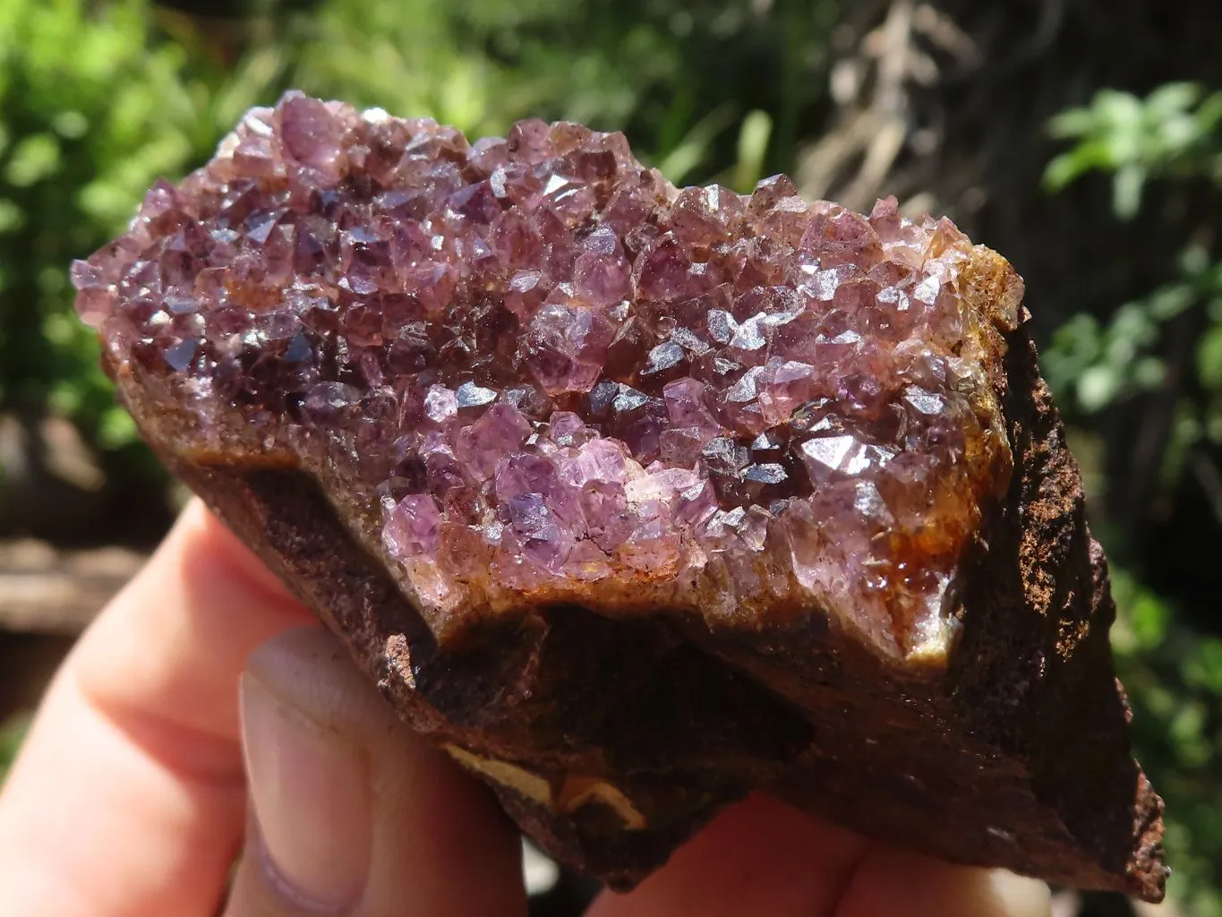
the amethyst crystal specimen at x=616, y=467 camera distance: 110 millimeters
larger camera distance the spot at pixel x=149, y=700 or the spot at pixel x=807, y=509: the spot at pixel x=149, y=700
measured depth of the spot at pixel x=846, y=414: 109 millimeters
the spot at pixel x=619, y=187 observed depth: 120 millimeters
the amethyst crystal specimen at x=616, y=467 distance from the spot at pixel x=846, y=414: 17 millimeters
